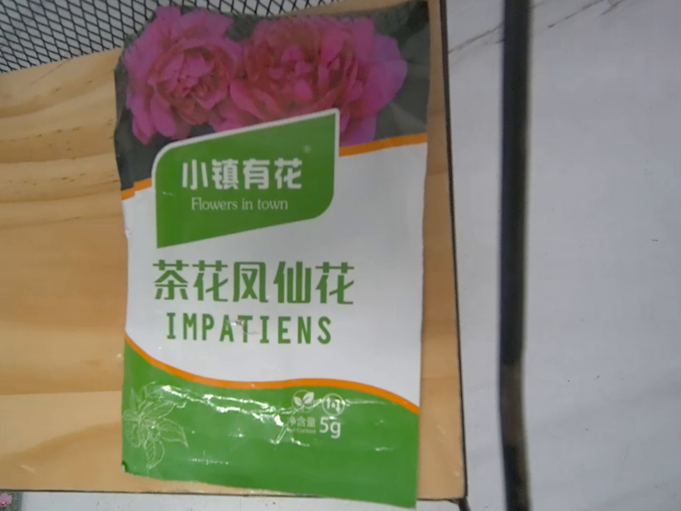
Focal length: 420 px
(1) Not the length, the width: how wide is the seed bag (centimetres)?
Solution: Approx. 10 centimeters.
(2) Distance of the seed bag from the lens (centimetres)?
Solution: Approx. 14 centimeters.
